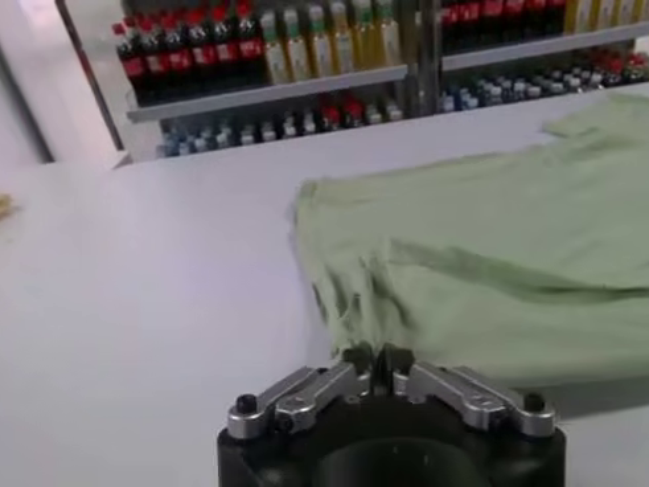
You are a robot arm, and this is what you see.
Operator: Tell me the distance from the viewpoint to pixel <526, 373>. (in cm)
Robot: I'd estimate 23.9 centimeters.
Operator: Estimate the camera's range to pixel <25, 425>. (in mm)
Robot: 273 millimeters from the camera.
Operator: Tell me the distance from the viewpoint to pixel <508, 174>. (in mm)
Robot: 430 millimeters.
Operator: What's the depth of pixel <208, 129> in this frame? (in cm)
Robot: I'd estimate 157.2 centimeters.
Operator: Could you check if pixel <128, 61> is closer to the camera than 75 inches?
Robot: yep
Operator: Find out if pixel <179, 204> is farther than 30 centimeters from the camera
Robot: yep
